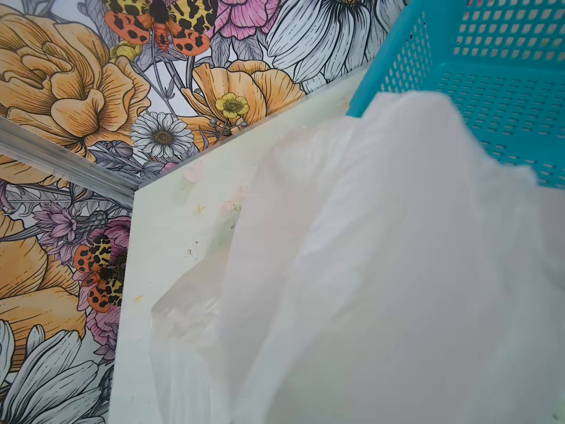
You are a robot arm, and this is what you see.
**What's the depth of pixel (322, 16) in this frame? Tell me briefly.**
The distance from the camera to pixel (322, 16) is 35.7 centimetres.

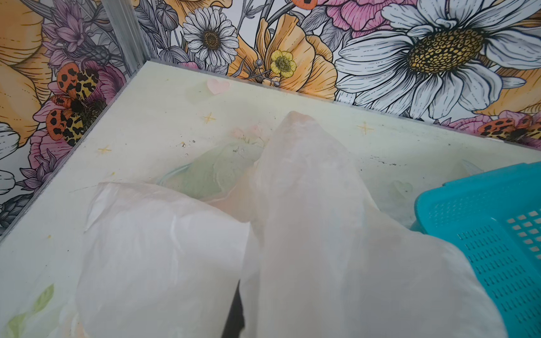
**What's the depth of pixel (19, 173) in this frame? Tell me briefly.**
The distance from the camera to pixel (19, 173) is 31.6 centimetres.

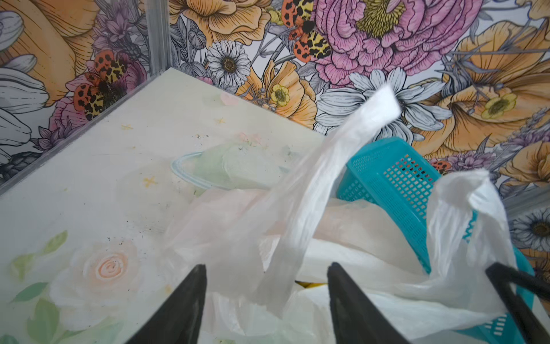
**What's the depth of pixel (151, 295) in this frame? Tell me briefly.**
The distance from the camera to pixel (151, 295) is 26.0 centimetres.

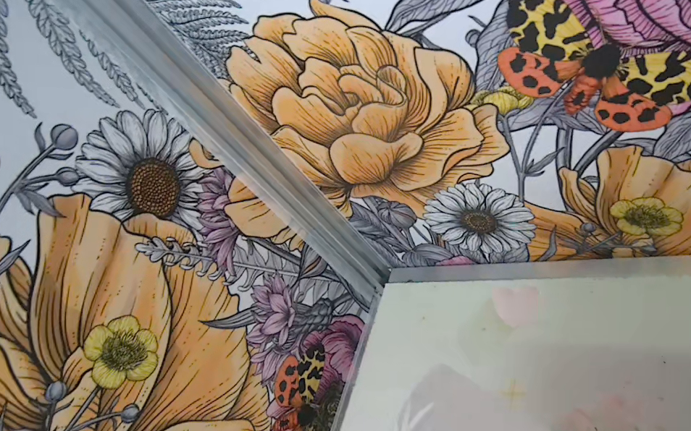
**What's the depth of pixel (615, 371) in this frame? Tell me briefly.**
The distance from the camera to pixel (615, 371) is 41.6 centimetres.

